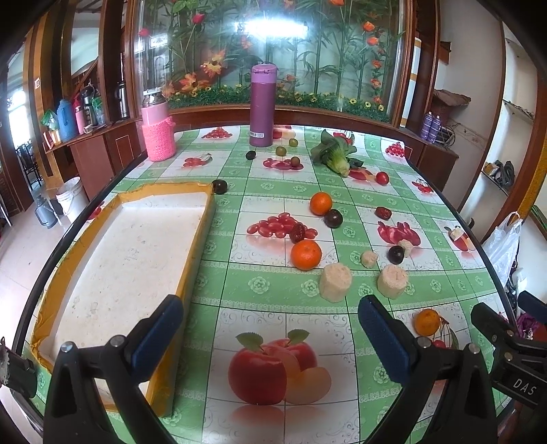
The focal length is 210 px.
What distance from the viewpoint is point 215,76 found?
0.977 metres

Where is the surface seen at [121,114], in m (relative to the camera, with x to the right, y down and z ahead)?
(-1.087, -0.887, 1.059)

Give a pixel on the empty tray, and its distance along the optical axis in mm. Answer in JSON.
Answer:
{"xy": [191, 260], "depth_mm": 187}

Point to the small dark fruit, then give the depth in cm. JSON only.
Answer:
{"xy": [251, 155], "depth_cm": 44.7}

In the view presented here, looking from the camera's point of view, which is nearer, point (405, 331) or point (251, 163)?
point (405, 331)

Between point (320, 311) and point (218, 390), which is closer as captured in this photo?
point (218, 390)

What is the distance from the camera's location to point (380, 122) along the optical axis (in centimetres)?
112.9

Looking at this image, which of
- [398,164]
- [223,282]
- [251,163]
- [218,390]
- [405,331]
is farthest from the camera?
[398,164]

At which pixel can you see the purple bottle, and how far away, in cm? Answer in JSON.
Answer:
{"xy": [262, 106], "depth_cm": 44.2}

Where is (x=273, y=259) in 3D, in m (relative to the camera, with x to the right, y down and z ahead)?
(0.004, 0.029, 0.252)

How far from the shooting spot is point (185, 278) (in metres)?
0.169

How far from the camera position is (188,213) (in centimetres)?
30.2

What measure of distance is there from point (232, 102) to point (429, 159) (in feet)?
4.568

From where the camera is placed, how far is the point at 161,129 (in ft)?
1.293

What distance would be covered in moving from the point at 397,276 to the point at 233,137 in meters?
0.552

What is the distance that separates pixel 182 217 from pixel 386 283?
0.288 metres

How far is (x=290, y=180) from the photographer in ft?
1.274

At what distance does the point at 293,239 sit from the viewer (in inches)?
10.64

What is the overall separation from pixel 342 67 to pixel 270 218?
1324 millimetres

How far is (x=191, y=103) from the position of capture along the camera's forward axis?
107.2cm
